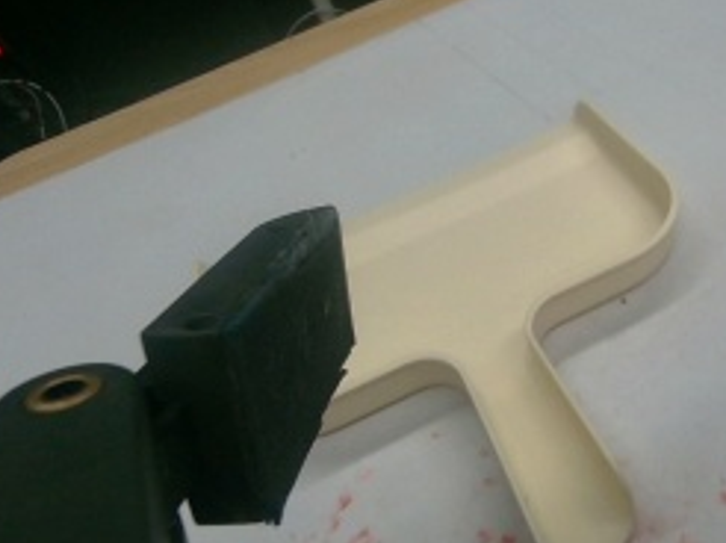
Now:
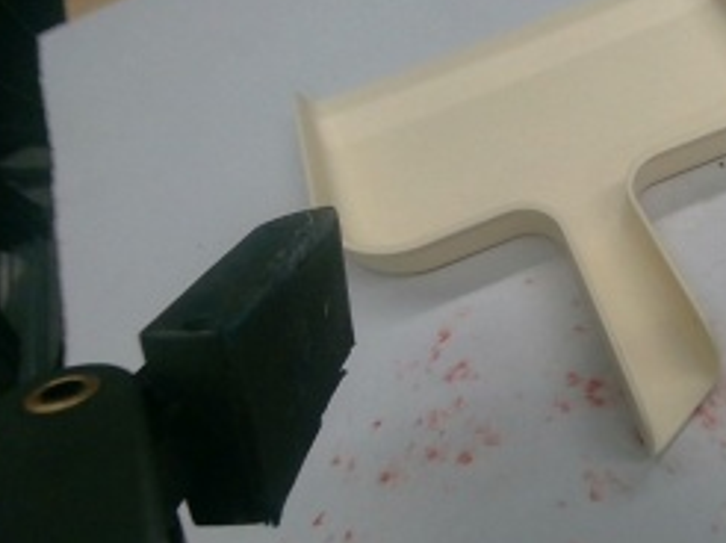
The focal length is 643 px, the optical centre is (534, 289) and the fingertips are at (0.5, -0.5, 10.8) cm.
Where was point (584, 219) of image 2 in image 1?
[486, 365]
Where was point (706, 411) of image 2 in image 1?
out of view
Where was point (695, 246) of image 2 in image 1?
[599, 384]
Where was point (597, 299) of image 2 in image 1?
[501, 447]
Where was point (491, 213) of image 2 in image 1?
[390, 367]
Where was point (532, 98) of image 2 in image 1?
[434, 252]
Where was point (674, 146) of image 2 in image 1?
[572, 285]
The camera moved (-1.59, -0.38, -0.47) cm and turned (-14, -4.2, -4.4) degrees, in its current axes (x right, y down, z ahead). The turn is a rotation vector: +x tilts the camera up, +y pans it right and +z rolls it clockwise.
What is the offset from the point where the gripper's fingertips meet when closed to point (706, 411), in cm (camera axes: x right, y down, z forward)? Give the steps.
In image 1: out of view, so can't triangulate
Depth by eye ≈ 18.2 cm
Right of the camera = (x - centre x) × depth / focal length = (706 - 534) × 18.2 / 643 = 4.9 cm
Down from the camera = (y - centre y) × depth / focal length = (411 - 289) × 18.2 / 643 = 3.5 cm
Offset = (right, down, depth) - fingertips = (4.9, 3.5, 18.2) - (0.5, -0.5, 10.8) = (4.4, 4.0, 7.4) cm
Between the fingers? no
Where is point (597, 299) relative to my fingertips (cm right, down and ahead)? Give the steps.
In image 1: (501, 447)
Lens distortion: small
Corrected for the turn = (501, 447) rotated by (14, 4.2, 4.4) degrees = (543, 286)
Parallax in x = 543 - 597 = -54 px
Pixels from centre = 543 - 534 = 9 px
Depth = (focal length × move right - pixels from centre × move ahead) / parallax = (643 × (-1.59) - 9 × (-0.47)) / (-54) = (-1022.37 - (-4.23)) / (-54) = -1018.14 / (-54) = 18.9 cm
Right of the camera = (x - centre x) × depth / focal length = (597 - 534) × 18.9 / 643 = 1.9 cm
Down from the camera = (y - centre y) × depth / focal length = (299 - 289) × 18.9 / 643 = 0.3 cm
Offset = (right, down, depth) - fingertips = (1.9, 0.3, 18.9) - (0.5, -0.5, 10.8) = (1.4, 0.8, 8.1) cm
Between the fingers? no
